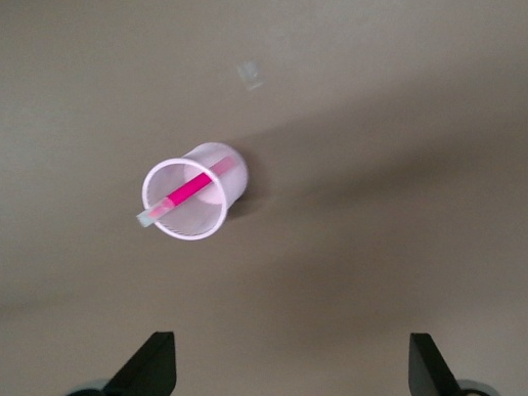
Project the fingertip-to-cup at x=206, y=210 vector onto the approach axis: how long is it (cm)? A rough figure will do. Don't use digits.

thirty-three centimetres

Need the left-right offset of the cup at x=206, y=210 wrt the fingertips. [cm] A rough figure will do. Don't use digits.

left: thirteen centimetres

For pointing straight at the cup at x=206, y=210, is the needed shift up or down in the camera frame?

up

